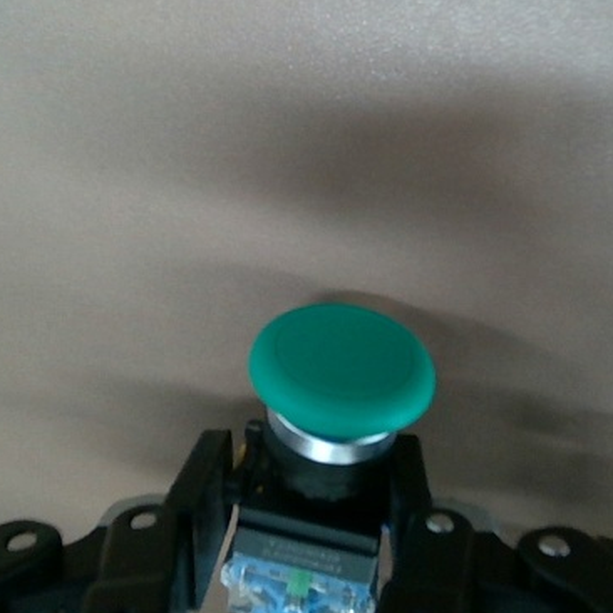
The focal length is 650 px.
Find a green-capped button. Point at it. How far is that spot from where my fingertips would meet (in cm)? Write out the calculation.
Where the fingertips would meet: at (313, 473), depth ≈ 16.4 cm
Green-capped button: at (335, 367), depth ≈ 12.9 cm
Ahead = object depth − fingertip depth = 12.9 − 16.4 = -3.5 cm
Right of the fingertips ≈ 0.7 cm
Down from the fingertips ≈ -3.4 cm
Straight-line distance = √(ahead² + right² + down²) = √((-3.5)² + 0.7² + (-3.4)²) = 4.9 cm
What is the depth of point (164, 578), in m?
0.097
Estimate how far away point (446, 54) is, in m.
0.148
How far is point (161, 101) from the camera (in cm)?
16.1
